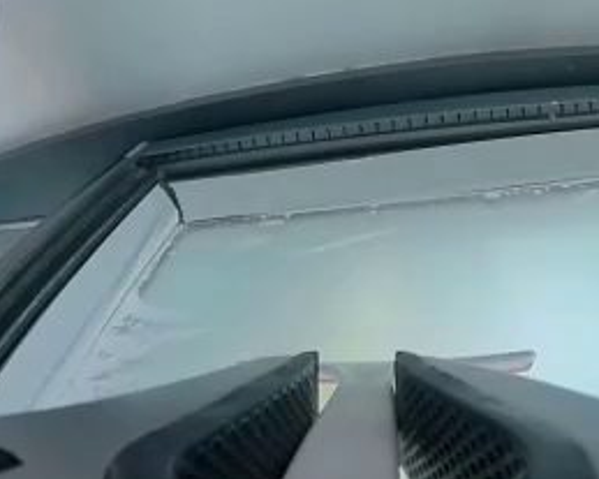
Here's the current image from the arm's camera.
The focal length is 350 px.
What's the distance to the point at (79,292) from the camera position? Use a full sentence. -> The point at (79,292) appears at a camera distance of 0.269 meters.
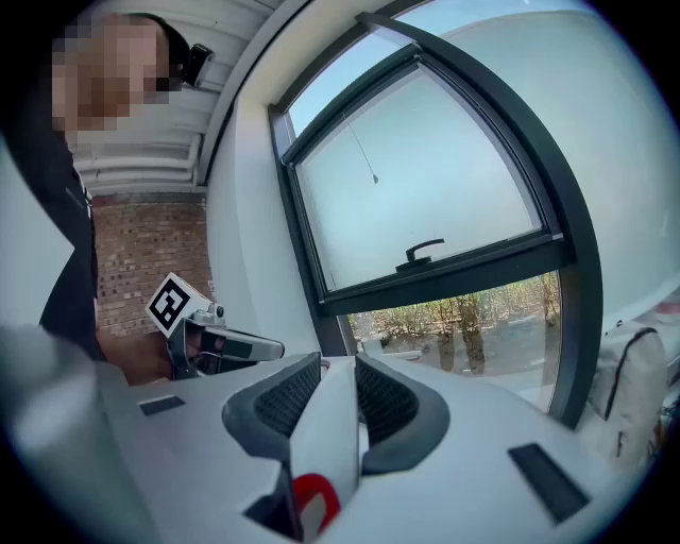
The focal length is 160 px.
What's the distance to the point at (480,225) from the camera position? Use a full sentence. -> The point at (480,225) appears at a camera distance of 0.369 meters.
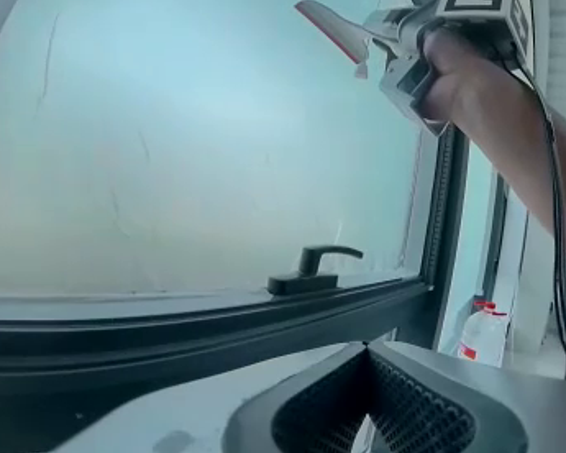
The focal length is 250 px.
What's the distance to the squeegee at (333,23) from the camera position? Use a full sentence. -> The squeegee at (333,23) appears at a camera distance of 0.293 meters.
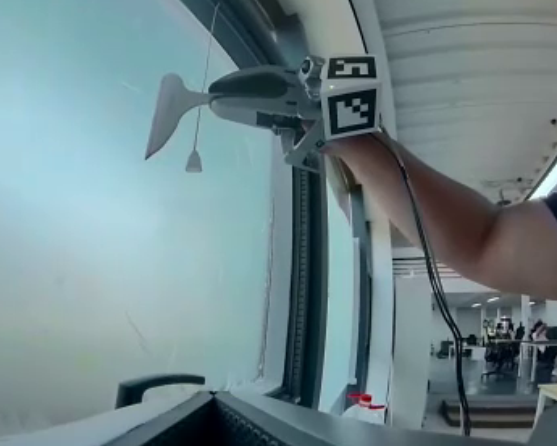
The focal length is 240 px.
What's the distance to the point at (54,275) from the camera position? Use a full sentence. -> The point at (54,275) appears at a camera distance of 0.160 meters.
